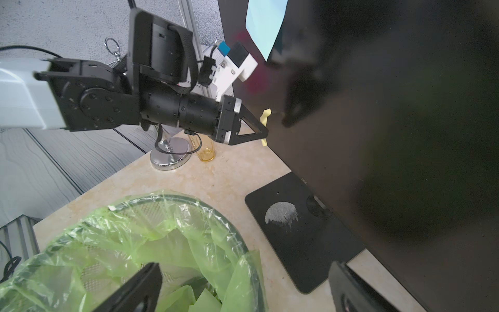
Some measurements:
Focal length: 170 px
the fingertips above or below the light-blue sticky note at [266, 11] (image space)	Below.
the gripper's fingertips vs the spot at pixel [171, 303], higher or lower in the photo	Higher.
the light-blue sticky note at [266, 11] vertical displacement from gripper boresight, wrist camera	5.8 inches up.
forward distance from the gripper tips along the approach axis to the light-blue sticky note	8.2 inches.
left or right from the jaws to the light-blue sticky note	Right.
